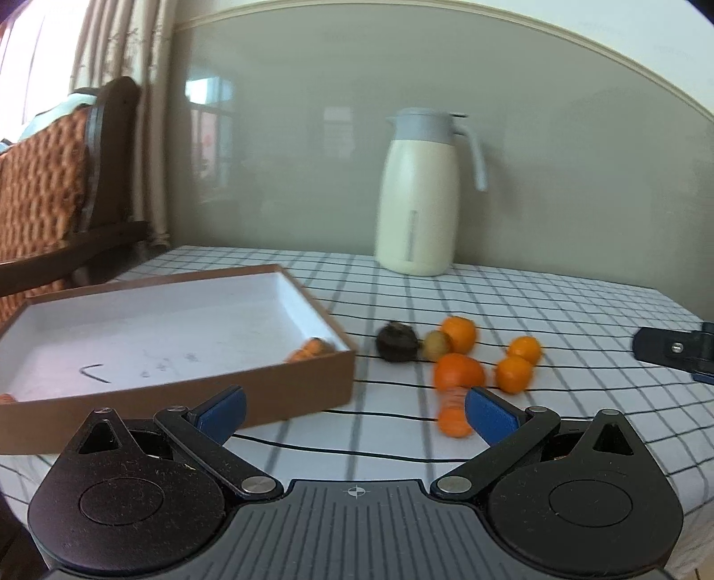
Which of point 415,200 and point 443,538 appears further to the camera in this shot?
point 415,200

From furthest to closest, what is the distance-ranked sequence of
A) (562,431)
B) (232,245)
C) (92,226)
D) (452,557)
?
(232,245)
(92,226)
(562,431)
(452,557)

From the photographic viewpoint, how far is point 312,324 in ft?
0.968

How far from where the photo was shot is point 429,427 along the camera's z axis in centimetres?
21.7

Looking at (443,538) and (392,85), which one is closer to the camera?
(443,538)

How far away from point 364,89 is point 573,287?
1.810 ft

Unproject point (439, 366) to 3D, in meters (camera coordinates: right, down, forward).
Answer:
(0.062, 0.043, 0.239)

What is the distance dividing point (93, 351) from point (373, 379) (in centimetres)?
27.5

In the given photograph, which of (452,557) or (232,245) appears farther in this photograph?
(232,245)

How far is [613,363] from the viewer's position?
0.951 feet

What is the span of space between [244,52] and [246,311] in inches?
22.76

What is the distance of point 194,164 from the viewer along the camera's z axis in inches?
24.39

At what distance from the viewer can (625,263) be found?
596mm

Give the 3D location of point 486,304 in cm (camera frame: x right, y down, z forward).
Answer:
(18.1, -0.4, 43.5)

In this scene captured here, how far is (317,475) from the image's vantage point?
0.566 feet

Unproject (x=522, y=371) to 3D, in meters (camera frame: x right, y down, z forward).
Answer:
(0.134, 0.051, 0.241)

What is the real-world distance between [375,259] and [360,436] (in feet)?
1.434

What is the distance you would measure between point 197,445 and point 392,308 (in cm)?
34.7

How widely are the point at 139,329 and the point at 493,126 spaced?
2.204 ft

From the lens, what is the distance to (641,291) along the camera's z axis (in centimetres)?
55.2

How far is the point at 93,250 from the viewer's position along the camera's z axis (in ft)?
1.456

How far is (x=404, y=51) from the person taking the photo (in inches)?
19.78

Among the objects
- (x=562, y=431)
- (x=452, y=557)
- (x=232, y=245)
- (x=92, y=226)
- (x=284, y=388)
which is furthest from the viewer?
(x=232, y=245)
